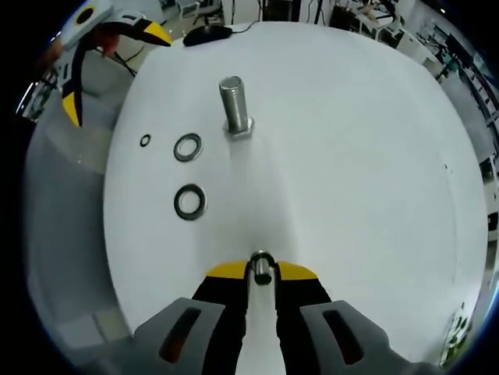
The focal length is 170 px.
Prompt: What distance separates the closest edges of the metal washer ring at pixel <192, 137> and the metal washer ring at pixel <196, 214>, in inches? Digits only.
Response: 1

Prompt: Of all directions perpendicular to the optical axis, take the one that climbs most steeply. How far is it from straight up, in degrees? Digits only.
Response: 74

